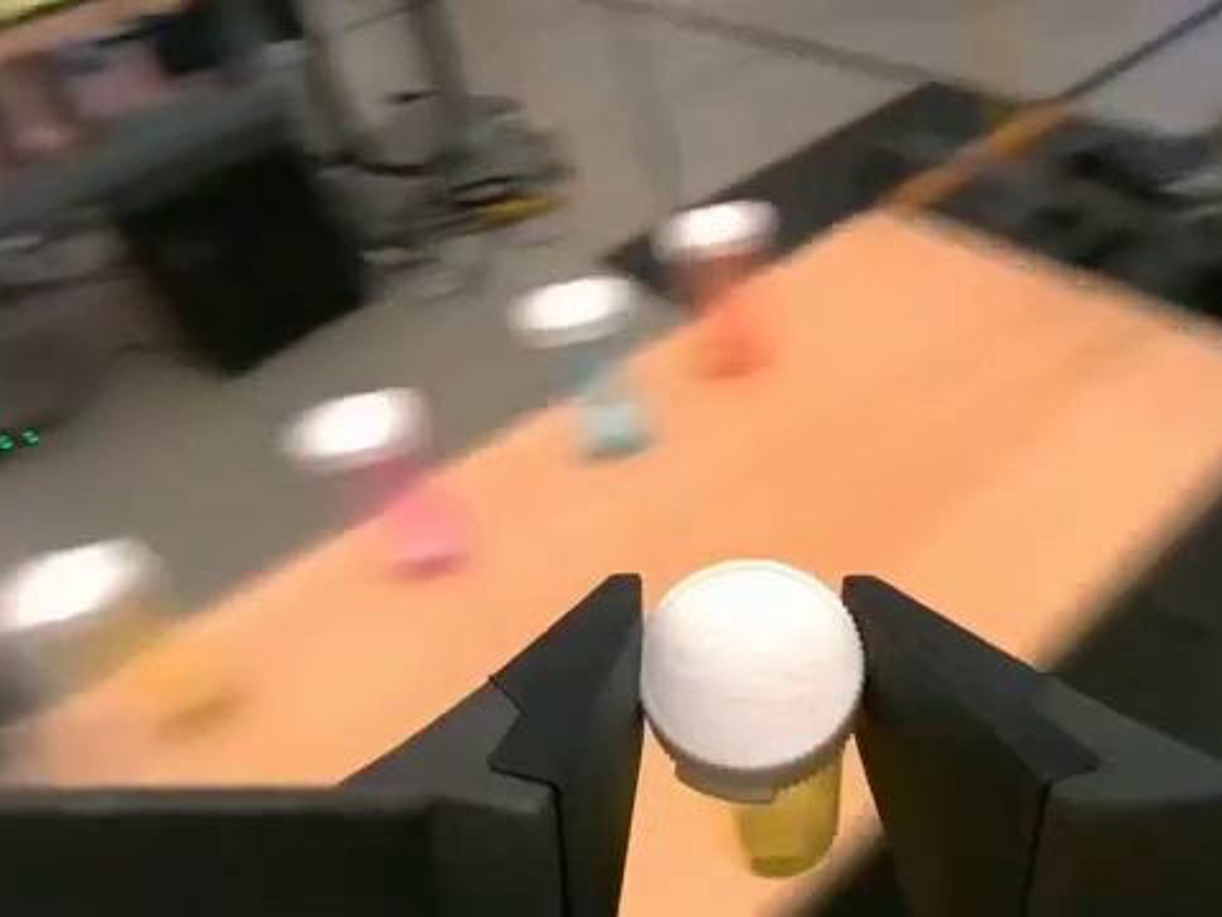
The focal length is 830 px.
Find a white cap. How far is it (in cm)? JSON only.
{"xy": [752, 645], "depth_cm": 9.3}
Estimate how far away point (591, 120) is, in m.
2.897
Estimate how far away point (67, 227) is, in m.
2.296
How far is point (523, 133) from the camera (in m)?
2.825
